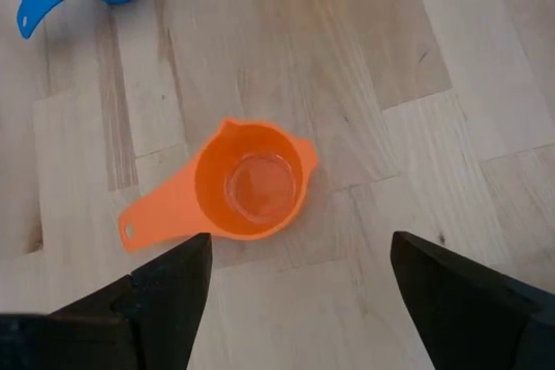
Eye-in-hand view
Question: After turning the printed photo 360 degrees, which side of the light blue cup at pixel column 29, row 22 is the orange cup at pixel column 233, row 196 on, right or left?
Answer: right

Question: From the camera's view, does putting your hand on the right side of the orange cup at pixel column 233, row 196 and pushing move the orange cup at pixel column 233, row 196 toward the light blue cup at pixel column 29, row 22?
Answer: yes

